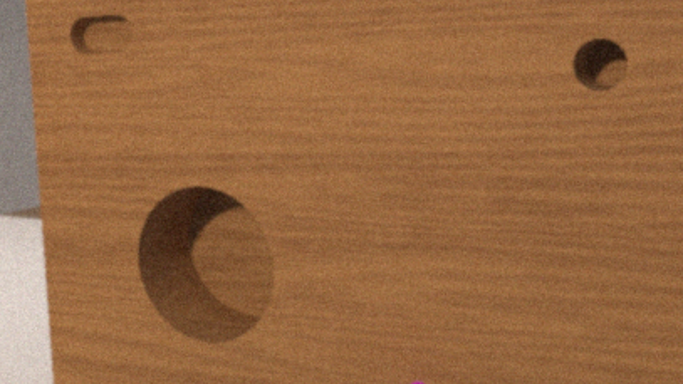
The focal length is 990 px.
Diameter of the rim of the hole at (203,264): 1.8 in
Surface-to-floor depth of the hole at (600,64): 0.7 in
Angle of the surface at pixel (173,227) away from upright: 17°
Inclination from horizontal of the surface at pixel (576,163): 90°
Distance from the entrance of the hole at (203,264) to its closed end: 1.1 in
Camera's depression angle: 9°
